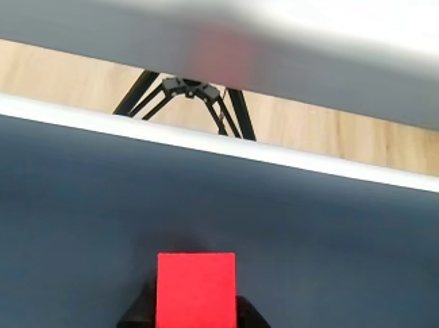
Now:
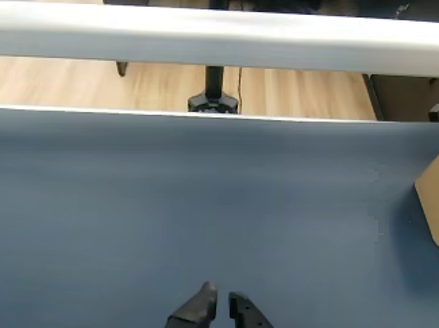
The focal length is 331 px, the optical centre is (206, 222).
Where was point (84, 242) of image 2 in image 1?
out of view
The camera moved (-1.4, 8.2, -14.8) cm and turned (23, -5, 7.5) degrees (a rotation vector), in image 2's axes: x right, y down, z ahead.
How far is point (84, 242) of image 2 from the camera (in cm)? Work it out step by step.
Same point in image 1: out of view, so can't triangulate
Depth ≈ 28.7 cm
